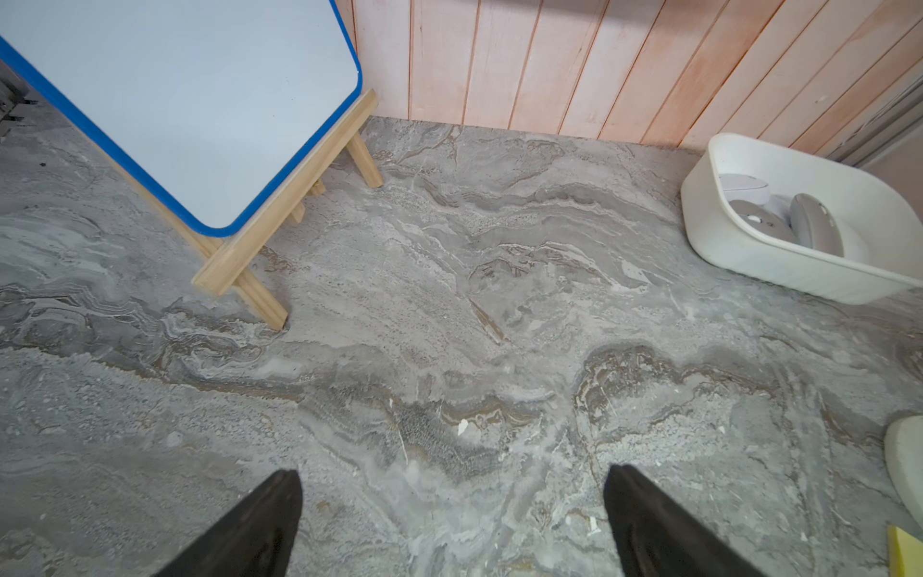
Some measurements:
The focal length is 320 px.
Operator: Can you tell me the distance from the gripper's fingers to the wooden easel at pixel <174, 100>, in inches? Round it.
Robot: roughly 10 in
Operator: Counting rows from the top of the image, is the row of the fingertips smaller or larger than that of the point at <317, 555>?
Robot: The row number is smaller for the fingertips.
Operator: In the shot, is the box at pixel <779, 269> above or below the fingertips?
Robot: The box at pixel <779, 269> appears above the fingertips in the shot.
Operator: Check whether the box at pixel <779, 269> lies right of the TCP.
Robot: Yes
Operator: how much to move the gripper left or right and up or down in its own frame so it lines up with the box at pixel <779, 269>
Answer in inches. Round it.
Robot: Move 14 in to the right and 2 in down.
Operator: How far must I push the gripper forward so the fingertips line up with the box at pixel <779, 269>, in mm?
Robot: 259 mm or so.
